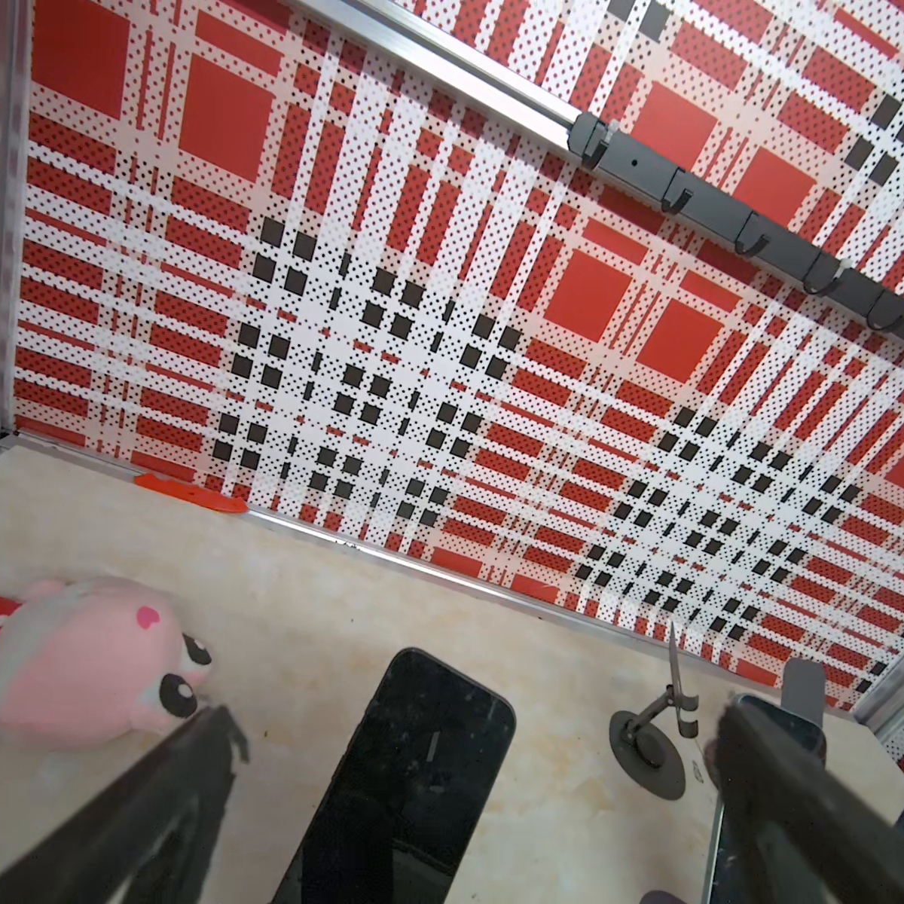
Operator: If the pink plush toy's image x-coordinate (increasing rightward) were mistakenly reported using the phone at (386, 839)'s, would the value be too small or too large?
Robot: too large
Operator: Would the pink plush toy be in the half of this photo touching the neighbouring image if the neighbour went on the right?
Robot: no
Operator: Scanning the image from right to left, would you reach the phone after or before the gripper?
Robot: after
